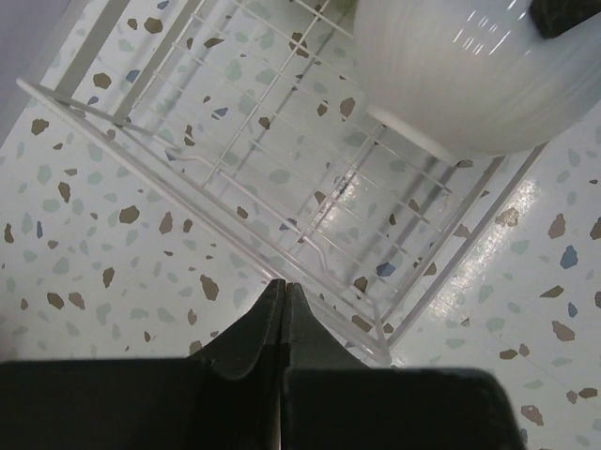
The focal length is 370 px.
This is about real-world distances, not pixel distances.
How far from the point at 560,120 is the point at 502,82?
32 millimetres

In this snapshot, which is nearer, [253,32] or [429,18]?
[429,18]

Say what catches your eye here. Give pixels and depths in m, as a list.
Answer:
- dish rack [272,169]: 0.323 m

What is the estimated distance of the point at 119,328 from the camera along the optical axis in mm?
341

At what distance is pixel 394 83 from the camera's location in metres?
0.15

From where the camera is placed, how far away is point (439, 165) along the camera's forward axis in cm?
30.5

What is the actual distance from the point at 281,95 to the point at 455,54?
0.701 feet

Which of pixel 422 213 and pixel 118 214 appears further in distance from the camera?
pixel 118 214

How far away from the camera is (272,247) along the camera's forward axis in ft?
1.05

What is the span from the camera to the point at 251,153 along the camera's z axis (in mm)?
325

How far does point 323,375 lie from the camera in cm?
3.3

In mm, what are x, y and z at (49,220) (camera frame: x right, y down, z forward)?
(-249, -7, 350)

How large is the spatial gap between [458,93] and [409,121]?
2.5cm

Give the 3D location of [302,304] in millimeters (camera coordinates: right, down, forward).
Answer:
(-1, 24, 114)

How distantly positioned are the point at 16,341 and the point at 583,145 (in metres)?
0.54

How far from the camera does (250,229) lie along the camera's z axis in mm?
323

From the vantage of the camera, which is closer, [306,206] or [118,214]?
[306,206]

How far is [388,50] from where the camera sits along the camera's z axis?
0.14 meters
